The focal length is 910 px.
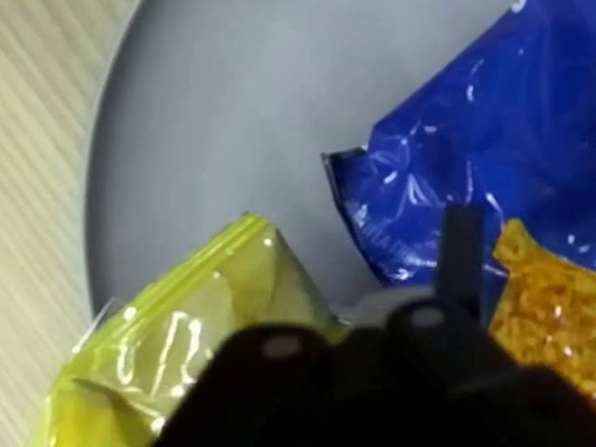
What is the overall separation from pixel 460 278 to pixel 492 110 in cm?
5.3

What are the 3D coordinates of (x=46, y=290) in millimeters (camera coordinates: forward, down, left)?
(313, 20, 77)

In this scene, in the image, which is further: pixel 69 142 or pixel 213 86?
pixel 69 142

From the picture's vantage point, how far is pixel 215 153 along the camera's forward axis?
26.6cm

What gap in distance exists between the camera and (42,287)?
31.3 cm

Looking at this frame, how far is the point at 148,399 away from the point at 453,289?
0.350 ft

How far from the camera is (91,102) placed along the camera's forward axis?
0.925ft

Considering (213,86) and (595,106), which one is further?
(213,86)

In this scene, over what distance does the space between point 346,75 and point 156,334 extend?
0.08 metres

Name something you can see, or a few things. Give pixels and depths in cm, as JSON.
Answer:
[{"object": "plate", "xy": [249, 24], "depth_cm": 25.0}]

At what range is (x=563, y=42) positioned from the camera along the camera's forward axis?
0.17m

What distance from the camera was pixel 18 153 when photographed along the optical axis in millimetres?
301

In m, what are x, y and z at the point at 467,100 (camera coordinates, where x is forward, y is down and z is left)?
(0.179, -0.025, -0.034)

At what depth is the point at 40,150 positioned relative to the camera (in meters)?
0.30

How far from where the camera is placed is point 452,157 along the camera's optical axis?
7.14 inches

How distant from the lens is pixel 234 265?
21.6 cm

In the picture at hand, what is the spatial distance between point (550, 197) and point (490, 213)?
1.3 cm

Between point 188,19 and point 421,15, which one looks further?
point 188,19
